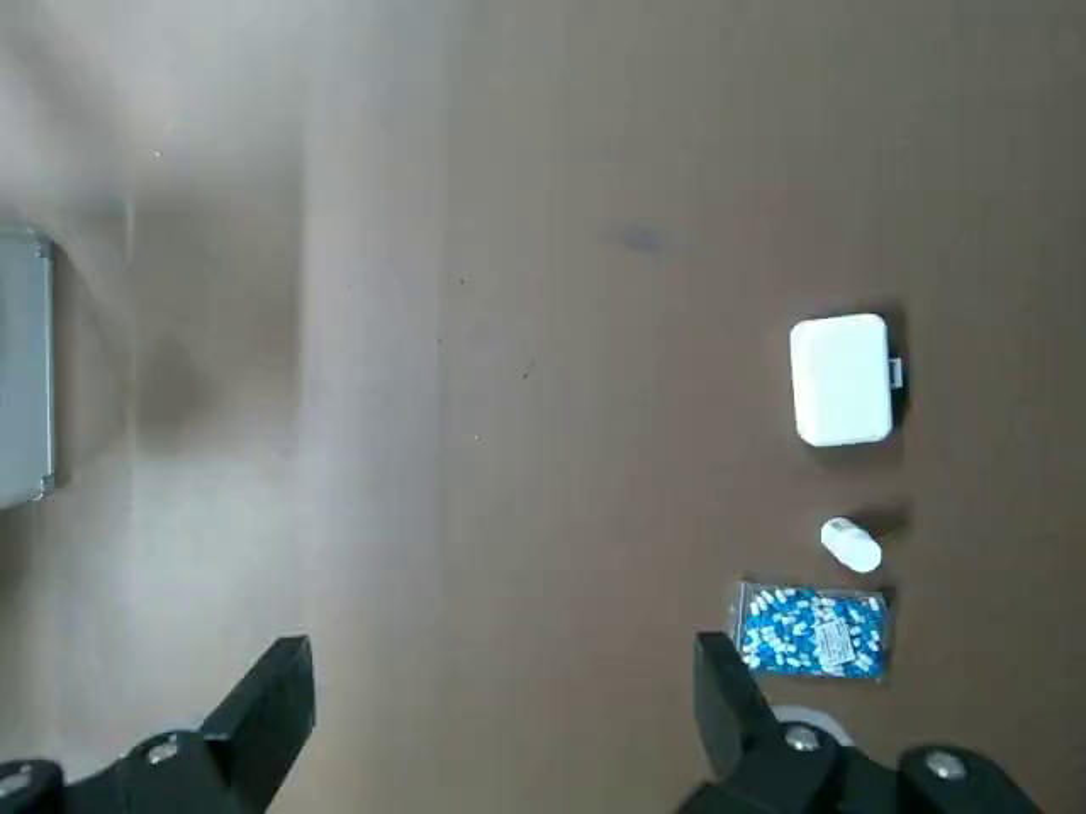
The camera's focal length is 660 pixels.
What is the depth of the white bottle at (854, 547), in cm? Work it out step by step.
Actual size: about 5.7 cm
Opposite edges: (827, 521), (874, 567)
Apparent size = sqrt((874 - 827)^2 + (567 - 521)^2) = 66 px
Depth = focal length * actual size / apparent size = 660 * 5.7 / 66 = 57.0 cm
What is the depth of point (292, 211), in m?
0.587
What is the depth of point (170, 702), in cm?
65.3
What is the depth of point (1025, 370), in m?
0.567
